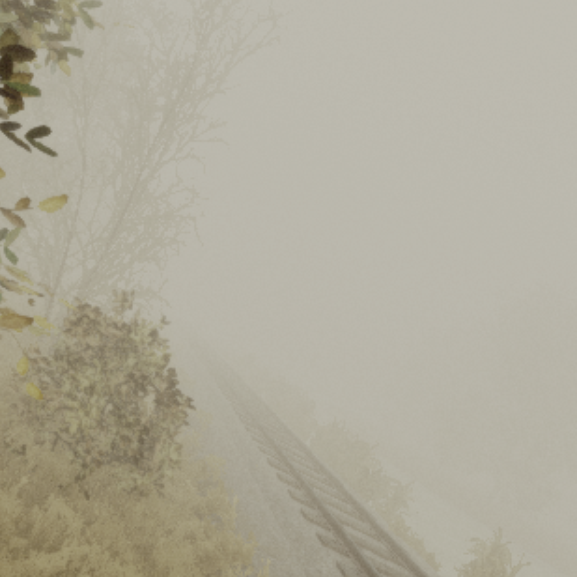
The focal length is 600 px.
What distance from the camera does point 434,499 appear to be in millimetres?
32723

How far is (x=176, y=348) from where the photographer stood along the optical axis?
29976 mm

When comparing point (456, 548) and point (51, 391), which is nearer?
point (51, 391)

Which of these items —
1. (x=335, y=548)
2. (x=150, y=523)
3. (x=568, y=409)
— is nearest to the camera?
(x=150, y=523)

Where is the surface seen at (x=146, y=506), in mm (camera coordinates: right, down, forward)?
(-1778, 2746, 7260)

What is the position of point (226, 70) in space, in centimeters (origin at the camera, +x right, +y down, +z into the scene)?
(-164, -563, 1580)

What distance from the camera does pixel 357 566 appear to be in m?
8.63

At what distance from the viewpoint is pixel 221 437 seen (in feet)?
45.2

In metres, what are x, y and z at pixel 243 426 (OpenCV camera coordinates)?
(-1.25, 3.83, 16.10)

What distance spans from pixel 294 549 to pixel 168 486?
2100 millimetres

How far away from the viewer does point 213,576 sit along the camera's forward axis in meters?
6.89

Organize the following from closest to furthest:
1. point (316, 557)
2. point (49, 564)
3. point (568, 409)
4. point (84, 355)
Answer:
point (49, 564) → point (84, 355) → point (316, 557) → point (568, 409)

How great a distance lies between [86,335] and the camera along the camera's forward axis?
23.4 feet

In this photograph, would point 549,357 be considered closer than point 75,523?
No

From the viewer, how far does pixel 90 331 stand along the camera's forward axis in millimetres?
7290

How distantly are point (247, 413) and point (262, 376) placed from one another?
18.1m

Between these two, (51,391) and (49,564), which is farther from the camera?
(51,391)
